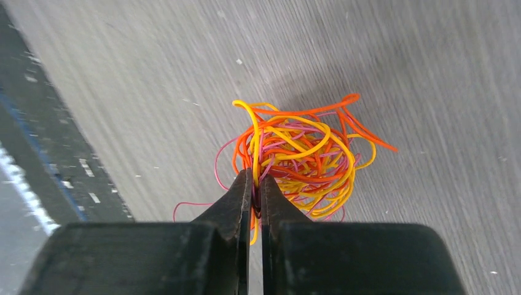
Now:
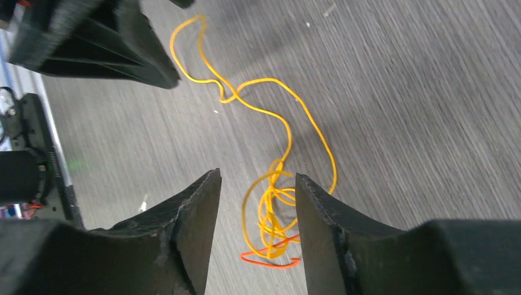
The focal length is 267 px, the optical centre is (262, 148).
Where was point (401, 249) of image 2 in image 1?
on the gripper
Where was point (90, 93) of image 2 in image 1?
out of view
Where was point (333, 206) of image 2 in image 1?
on the gripper
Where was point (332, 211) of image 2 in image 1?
on the gripper
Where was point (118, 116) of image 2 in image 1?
out of view
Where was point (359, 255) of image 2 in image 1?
on the gripper
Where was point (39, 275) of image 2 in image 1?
on the gripper
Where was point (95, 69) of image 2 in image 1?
moved
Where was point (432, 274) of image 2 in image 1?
on the gripper
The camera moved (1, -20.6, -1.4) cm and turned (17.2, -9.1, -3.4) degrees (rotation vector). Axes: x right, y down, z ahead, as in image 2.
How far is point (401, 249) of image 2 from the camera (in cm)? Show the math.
Match in image 1: it moves with the camera, so can't triangulate
Estimated depth ≈ 4.1 cm
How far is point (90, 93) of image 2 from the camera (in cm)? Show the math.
Match in image 1: out of view, so can't triangulate
Estimated depth ≈ 29.7 cm
